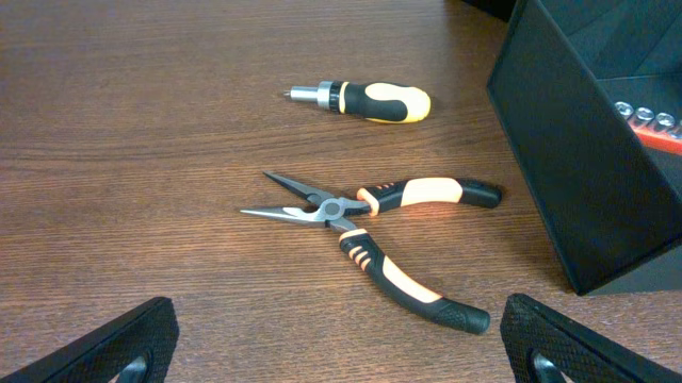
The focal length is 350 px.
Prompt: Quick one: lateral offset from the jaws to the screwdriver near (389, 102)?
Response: 1.4 in right

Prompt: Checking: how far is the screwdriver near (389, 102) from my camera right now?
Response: 9.9 in

